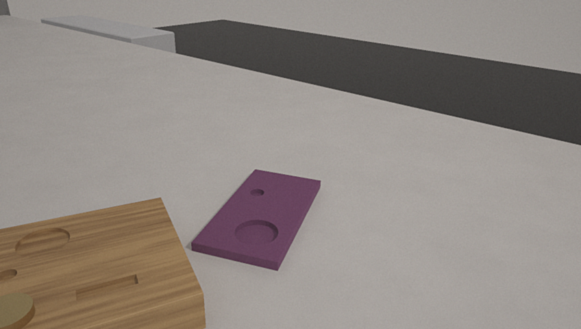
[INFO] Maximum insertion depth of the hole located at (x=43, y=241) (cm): 0.3 cm
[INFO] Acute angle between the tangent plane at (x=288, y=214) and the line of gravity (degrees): 90°
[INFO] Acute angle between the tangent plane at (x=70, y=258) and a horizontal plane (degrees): 0°
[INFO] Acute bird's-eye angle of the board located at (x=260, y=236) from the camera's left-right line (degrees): 73°
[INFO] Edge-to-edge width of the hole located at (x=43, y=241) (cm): 3.4 cm
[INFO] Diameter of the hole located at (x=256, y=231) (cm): 3.6 cm
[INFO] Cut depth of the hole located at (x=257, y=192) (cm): 0.5 cm
